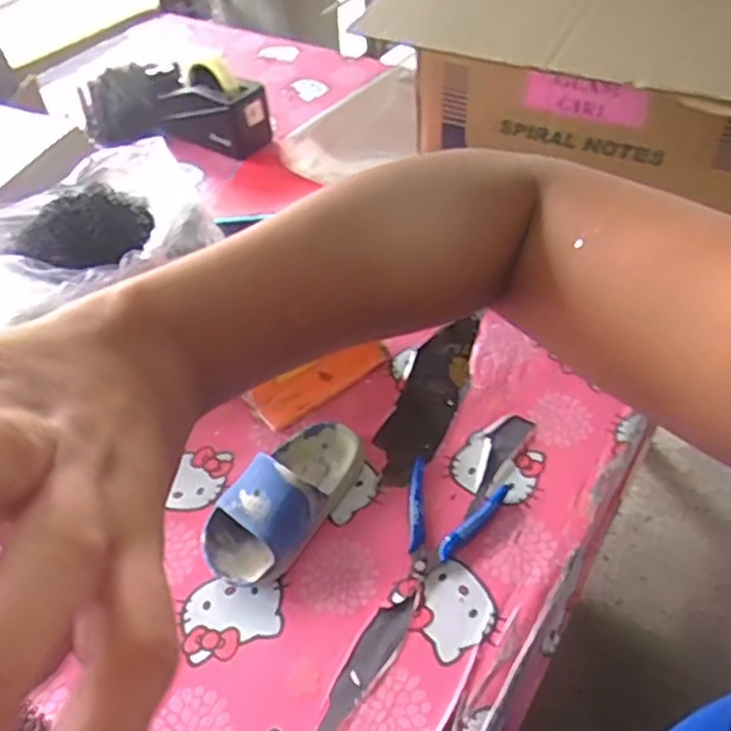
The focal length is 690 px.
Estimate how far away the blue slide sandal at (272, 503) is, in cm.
61.1
